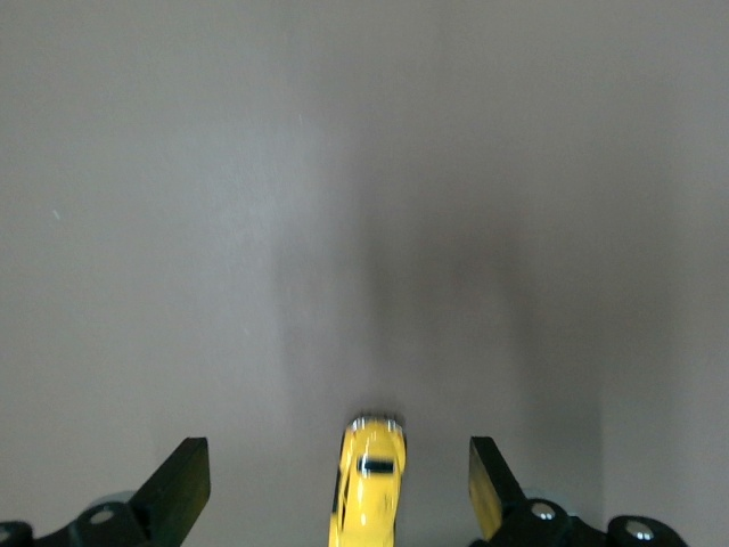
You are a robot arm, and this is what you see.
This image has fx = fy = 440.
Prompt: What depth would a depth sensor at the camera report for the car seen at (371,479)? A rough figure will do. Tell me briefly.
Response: Close to 11 inches.

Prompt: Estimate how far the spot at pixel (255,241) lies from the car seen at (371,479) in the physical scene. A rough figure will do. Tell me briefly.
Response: About 7 inches apart.

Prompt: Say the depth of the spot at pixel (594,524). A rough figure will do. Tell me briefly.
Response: Estimated at 14 inches.

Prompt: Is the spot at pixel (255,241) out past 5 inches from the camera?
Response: yes

